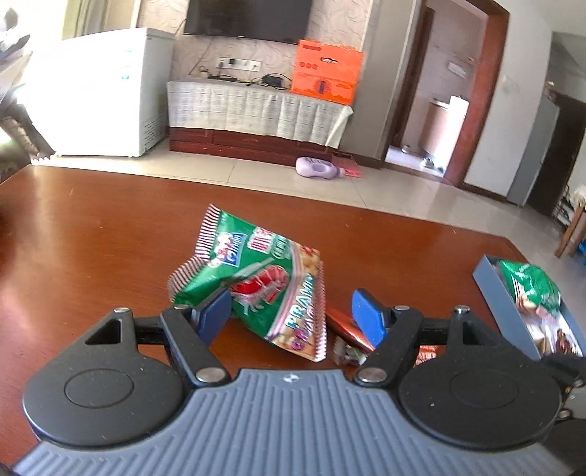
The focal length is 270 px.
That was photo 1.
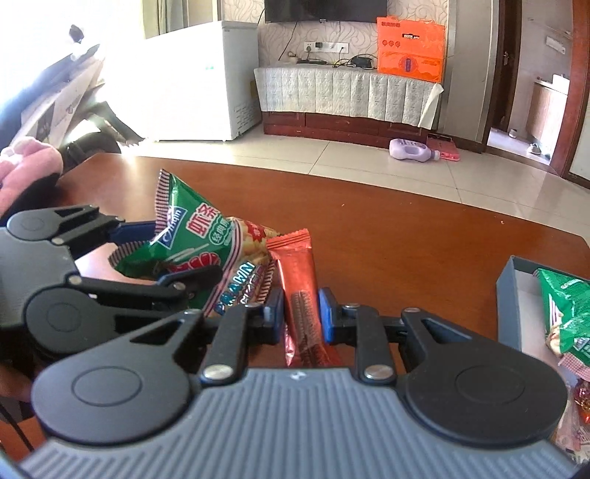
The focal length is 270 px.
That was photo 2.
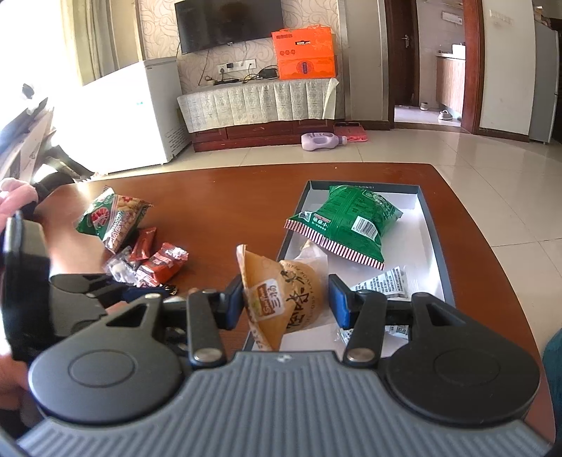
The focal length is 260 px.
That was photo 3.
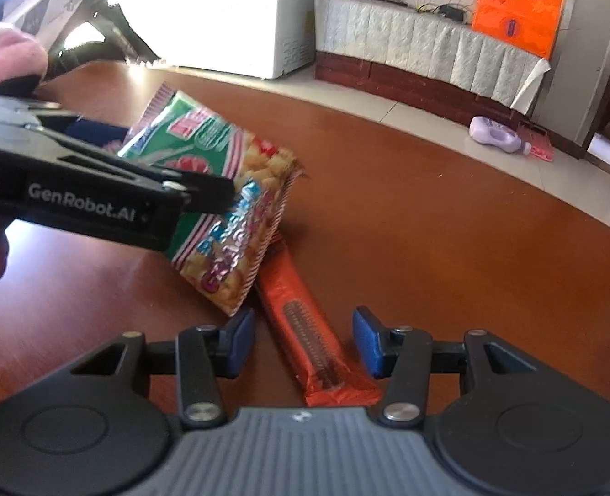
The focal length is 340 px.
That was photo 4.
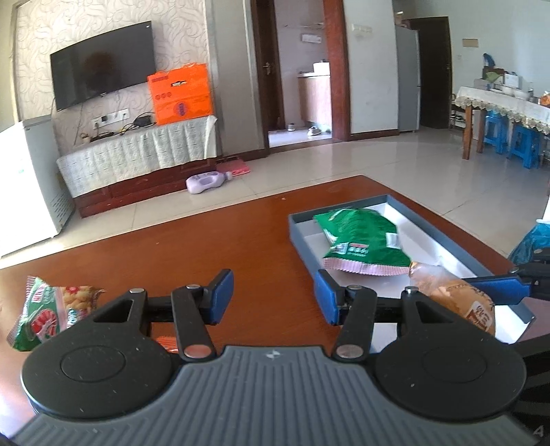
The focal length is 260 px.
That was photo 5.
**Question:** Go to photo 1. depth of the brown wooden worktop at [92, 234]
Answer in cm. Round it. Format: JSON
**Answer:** {"value_cm": 29}

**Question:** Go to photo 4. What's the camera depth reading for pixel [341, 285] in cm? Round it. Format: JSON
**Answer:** {"value_cm": 20}

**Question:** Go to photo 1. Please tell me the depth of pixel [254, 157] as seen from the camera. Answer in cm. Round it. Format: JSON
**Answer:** {"value_cm": 182}

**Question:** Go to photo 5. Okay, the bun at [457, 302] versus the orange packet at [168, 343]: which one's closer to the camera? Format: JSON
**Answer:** {"value": "bun"}

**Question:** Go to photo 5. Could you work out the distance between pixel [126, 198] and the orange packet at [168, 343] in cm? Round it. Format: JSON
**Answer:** {"value_cm": 177}

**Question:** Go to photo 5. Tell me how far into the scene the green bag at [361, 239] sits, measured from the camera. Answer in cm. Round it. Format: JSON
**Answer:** {"value_cm": 25}

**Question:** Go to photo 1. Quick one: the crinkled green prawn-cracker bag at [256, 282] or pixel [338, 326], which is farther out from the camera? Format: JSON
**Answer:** {"value": "pixel [338, 326]"}

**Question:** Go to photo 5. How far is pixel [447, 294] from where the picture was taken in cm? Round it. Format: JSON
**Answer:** {"value_cm": 11}

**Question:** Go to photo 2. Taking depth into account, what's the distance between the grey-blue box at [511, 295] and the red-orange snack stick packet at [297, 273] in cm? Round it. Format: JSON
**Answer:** {"value_cm": 21}

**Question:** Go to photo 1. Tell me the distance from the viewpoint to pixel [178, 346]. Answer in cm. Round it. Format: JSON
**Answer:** {"value_cm": 7}

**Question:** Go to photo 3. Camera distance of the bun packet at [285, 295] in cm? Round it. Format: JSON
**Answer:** {"value_cm": 11}

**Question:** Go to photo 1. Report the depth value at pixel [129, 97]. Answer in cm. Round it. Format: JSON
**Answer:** {"value_cm": 129}

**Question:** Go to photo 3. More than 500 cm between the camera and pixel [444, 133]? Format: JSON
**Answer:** {"value": false}

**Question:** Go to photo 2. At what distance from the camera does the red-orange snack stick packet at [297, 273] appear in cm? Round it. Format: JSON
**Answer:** {"value_cm": 13}

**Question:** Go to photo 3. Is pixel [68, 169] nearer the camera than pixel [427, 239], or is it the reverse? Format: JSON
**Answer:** {"value": "pixel [427, 239]"}

